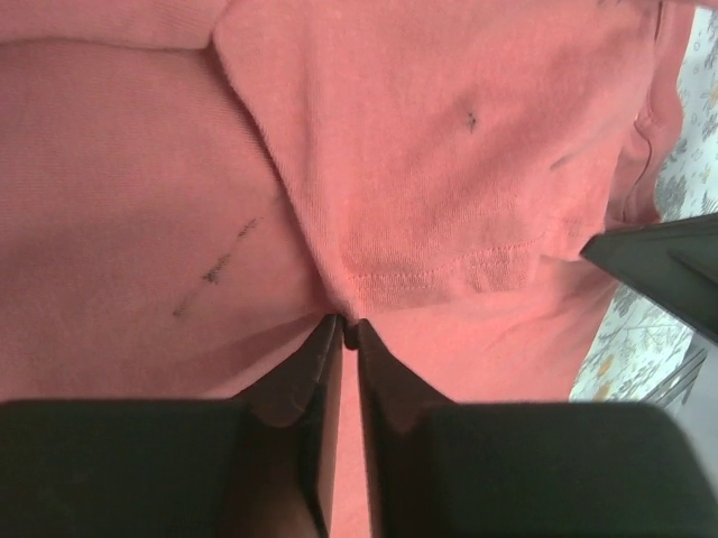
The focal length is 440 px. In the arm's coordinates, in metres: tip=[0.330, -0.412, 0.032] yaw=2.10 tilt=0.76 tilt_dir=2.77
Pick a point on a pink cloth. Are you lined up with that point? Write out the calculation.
Pink cloth: at (228, 173)
Spot straight below the gripper: (344, 325)
Gap right in the picture ≈ -0.033 m
Gap up in the picture ≈ 0.055 m
Picture right, in the arm's axes = (cos(yaw), sin(yaw)) = (cos(2.10), sin(2.10)) = (-0.505, 0.863)
Picture up, in the arm's axes = (-sin(yaw), cos(yaw)) = (-0.863, -0.505)
Move = gap right × picture right + gap up × picture up = -0.033 × (-0.505, 0.863) + 0.055 × (-0.863, -0.505) = (-0.031, -0.056) m
New position = tip + move = (0.330, -0.412) + (-0.031, -0.056) = (0.299, -0.468) m
Distance to move = √((-0.031)² + (-0.056)²) = 0.064 m
Lined up (within 0.02 m)? 0.064 ≥ 0.02, so no
